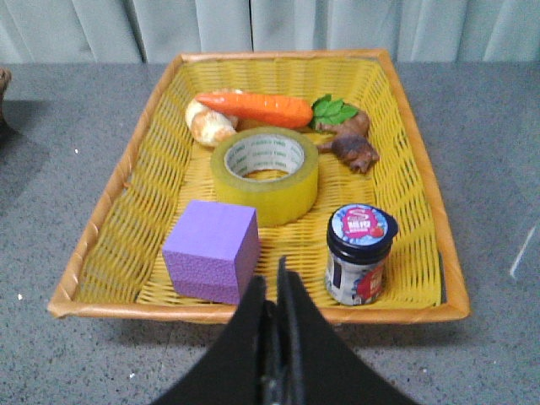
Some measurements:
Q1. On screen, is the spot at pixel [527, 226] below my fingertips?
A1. No.

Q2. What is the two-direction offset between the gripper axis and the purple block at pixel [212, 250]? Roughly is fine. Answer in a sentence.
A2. Move the gripper 5 cm to the left and 8 cm down.

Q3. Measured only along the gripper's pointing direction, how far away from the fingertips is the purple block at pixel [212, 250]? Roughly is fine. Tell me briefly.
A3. Close to 18 cm.

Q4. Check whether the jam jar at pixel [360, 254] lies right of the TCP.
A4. yes

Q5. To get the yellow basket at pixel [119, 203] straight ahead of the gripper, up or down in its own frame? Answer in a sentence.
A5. Shift down.

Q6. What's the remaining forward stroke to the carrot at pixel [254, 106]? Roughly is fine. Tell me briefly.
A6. 39 cm.

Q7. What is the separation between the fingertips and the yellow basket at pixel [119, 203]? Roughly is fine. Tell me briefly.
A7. Roughly 30 cm.

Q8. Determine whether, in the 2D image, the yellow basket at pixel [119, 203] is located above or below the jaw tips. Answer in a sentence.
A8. The yellow basket at pixel [119, 203] appears above the jaw tips in the 2D image.

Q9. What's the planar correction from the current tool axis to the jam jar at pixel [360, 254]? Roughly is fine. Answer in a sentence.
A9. To center the jam jar at pixel [360, 254] on the tool axis, the gripper moves 6 cm to the right and 7 cm down.

